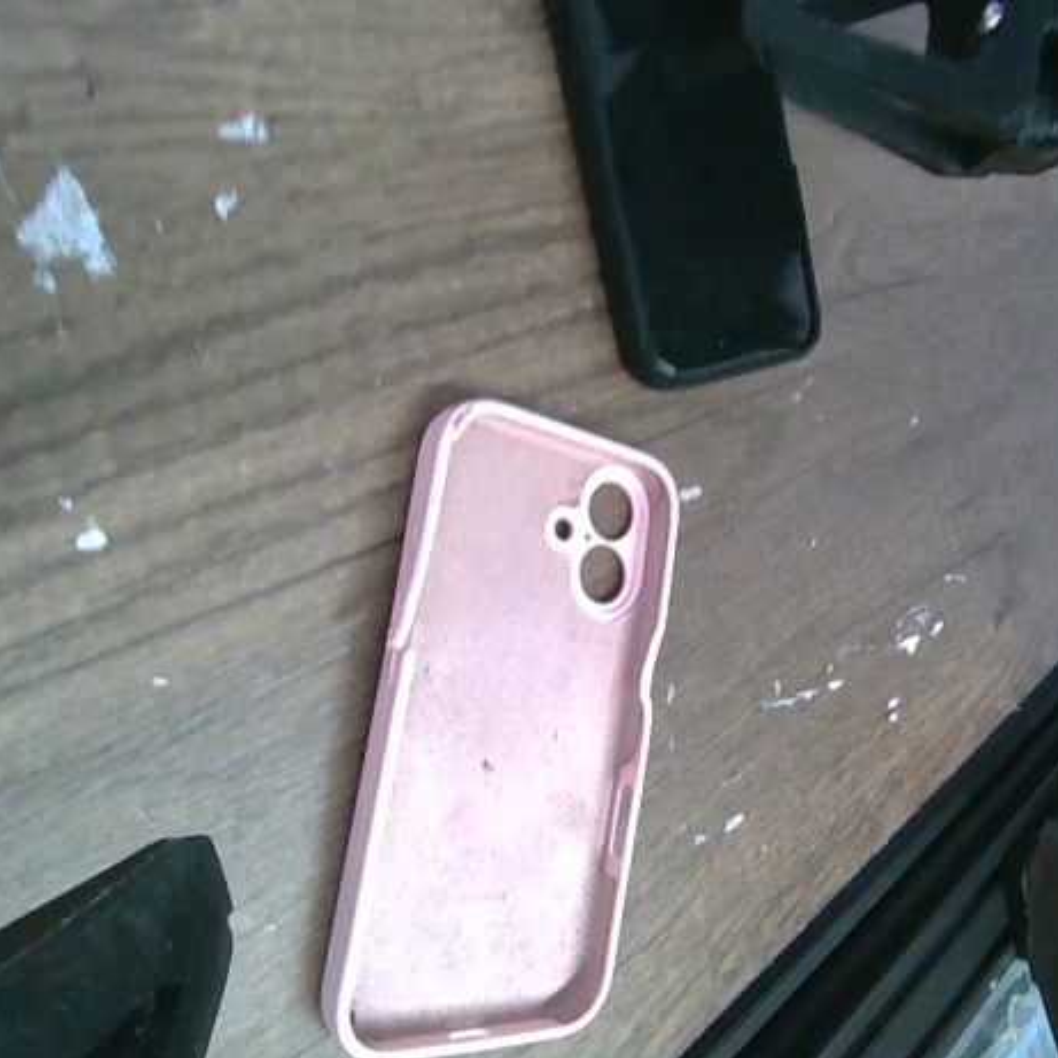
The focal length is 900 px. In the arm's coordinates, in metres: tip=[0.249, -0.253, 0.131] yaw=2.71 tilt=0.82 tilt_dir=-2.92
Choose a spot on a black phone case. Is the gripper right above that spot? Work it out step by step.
Black phone case: pixel (584, 67)
Where the gripper would land: (252, 740)
Offset right in the picture: about 0.080 m
Offset up in the picture: about 0.167 m
Picture right, in the arm's axes = (cos(yaw), sin(yaw)) = (cos(2.71), sin(2.71)) = (-0.908, 0.418)
Picture up, in the arm's axes = (-sin(yaw), cos(yaw)) = (-0.418, -0.908)
Move = offset right * picture right + offset up * picture up = 0.080 * (-0.908, 0.418) + 0.167 * (-0.418, -0.908) = (-0.142, -0.118) m
New position = tip + move = (0.249, -0.253) + (-0.142, -0.118) = (0.107, -0.371) m
Length of the move = sqrt((-0.142)^2 + (-0.118)^2) = 0.185 m
Lined up (within 0.02 m)? 0.185 >= 0.02, so no
